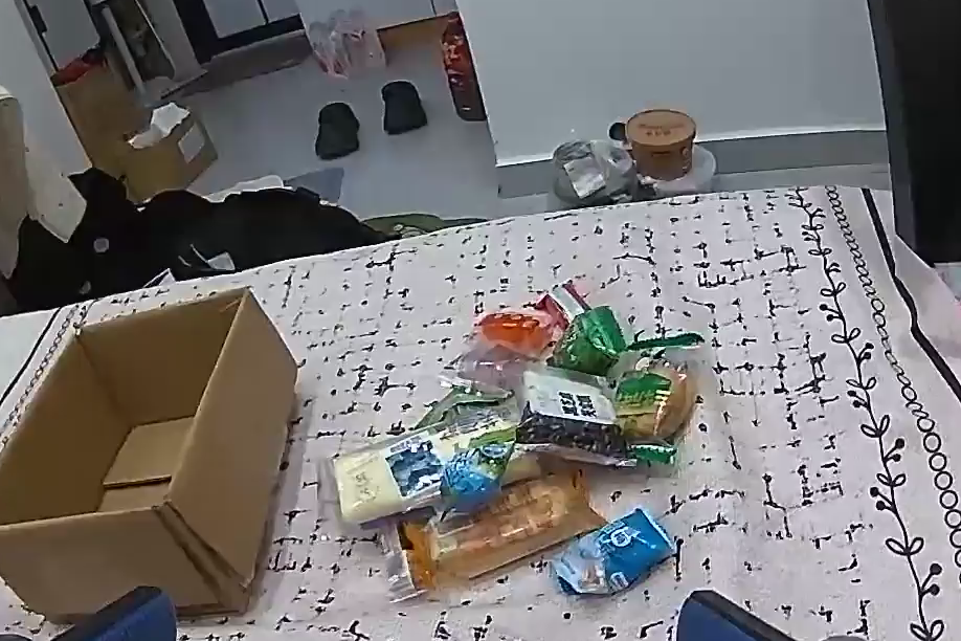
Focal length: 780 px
[INFO] the small blue packet seen at (608, 558) size along longest axis: 6.0 centimeters
[INFO] the patterned cloth seen at (864, 483) observed depth: 36.3 centimeters
